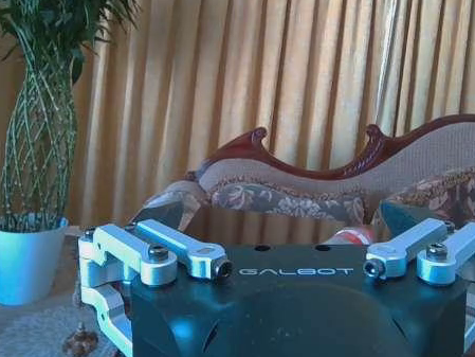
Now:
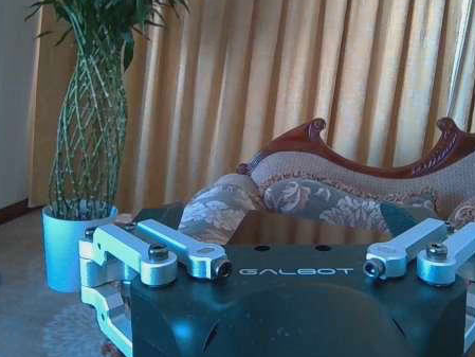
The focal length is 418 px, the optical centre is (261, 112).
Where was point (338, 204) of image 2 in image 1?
[278, 205]
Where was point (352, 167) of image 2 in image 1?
[291, 171]
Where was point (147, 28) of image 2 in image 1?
[95, 43]
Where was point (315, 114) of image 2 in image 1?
[258, 124]
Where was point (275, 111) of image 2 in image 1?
[220, 121]
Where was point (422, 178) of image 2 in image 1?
[353, 178]
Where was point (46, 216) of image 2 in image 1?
out of view
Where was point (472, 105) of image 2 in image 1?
[396, 112]
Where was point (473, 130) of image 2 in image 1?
[397, 135]
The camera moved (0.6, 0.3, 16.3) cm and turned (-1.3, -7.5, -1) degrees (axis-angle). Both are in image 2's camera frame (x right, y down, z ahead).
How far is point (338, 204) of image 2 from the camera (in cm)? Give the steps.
In image 1: (278, 205)
Lens distortion: small
With the camera's turn undone = (278, 205) rotated by (1.3, 7.5, 1) degrees = (332, 197)
Parallax in y = 197 - 204 = -7 px, too small to triangulate
Depth by eye ~ 162.9 cm
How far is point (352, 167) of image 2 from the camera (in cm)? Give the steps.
In image 1: (291, 171)
Lens distortion: small
With the camera's turn undone = (291, 171) rotated by (1.3, 7.5, 1) degrees = (346, 163)
Parallax in x = 346 - 352 = -6 px, too small to triangulate
Depth by eye ~ 188.1 cm
